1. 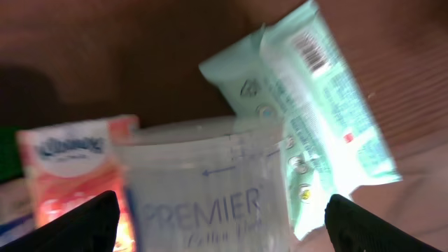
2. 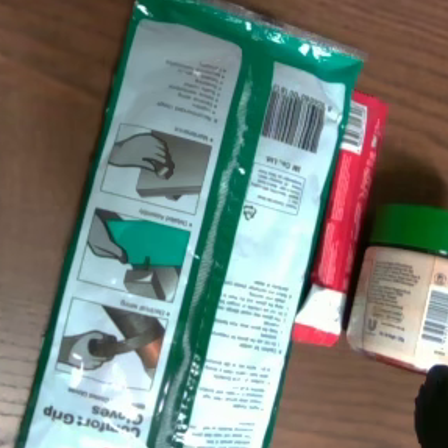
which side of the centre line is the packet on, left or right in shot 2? Left
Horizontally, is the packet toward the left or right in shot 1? Left
